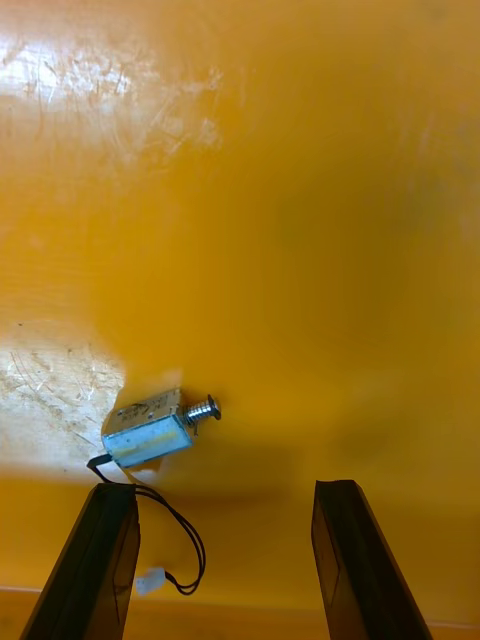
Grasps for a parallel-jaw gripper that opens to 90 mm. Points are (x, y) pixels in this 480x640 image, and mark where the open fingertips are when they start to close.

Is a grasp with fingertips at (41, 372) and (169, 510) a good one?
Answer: Yes

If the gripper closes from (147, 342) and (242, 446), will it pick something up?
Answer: No

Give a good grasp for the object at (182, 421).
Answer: [[101, 371], [195, 471]]

